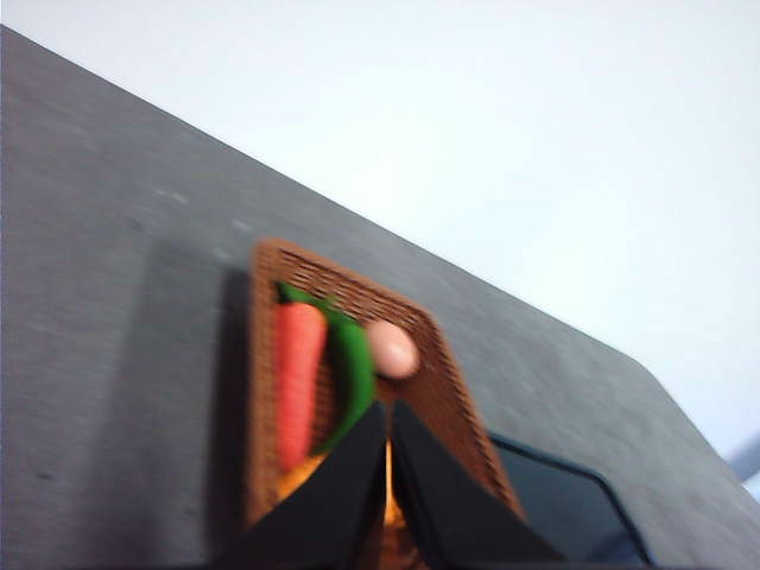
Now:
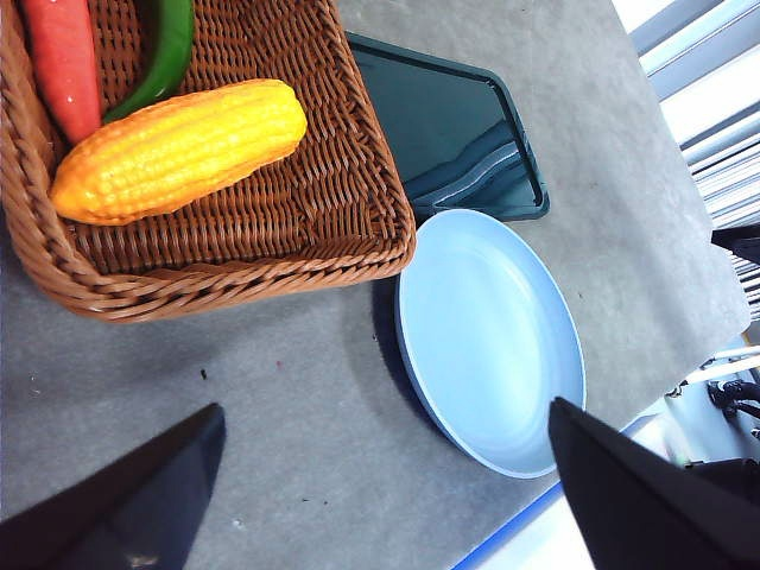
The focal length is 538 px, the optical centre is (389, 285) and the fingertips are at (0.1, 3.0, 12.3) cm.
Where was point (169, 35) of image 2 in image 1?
[354, 407]
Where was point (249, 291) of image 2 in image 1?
out of view
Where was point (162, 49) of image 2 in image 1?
[349, 415]
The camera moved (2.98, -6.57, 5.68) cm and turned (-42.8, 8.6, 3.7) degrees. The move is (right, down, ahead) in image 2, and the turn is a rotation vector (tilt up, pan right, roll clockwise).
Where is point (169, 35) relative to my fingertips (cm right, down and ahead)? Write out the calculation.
In image 1: (354, 407)
Lens distortion: small
With the camera's turn undone = (354, 407) rotated by (42.8, -8.6, -3.7) degrees = (252, -23)
Disparity in x = 252 - 169 = 83 px
Pixels from centre = 252 - 389 = -137 px
Depth = (focal length · move right - pixels from centre · move ahead) / disparity = (538 · 2.98 - (-137) · 5.68) / 83 = (1603.24 - (-778.16)) / 83 = 2381.4 / 83 = 28.7 cm
Right of the camera = (x - centre x) · depth / focal length = (169 - 389) · 28.7 / 538 = -11.7 cm
Down from the camera = (y - centre y) · depth / focal length = (35 - 285) · 28.7 / 538 = -13.3 cm
Offset = (right, down, depth) - fingertips = (-11.7, -13.3, 28.7) - (0.1, 3.0, 12.3) = (-11.8, -16.3, 16.4) cm
Between the fingers? no
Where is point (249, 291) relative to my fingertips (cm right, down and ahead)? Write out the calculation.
In image 1: out of view, so can't triangulate
Depth ≈ 23.2 cm
Right of the camera = (x - centre x) · depth / focal length = (249 - 389) · 23.2 / 538 = -6.0 cm
Down from the camera = (y - centre y) · depth / focal length = (291 - 285) · 23.2 / 538 = 0.3 cm
Offset = (right, down, depth) - fingertips = (-6.0, 0.3, 23.2) - (0.1, 3.0, 12.3) = (-6.1, -2.7, 10.9) cm
Between the fingers? no
